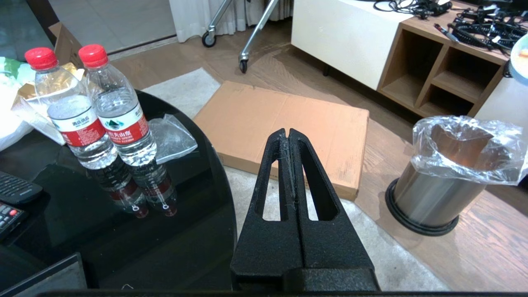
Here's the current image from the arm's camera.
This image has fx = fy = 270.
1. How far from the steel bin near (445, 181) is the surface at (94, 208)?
80.1 cm
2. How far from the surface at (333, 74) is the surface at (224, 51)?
75.2 cm
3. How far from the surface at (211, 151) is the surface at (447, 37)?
91.0 cm
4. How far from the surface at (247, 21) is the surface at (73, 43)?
121.0 cm
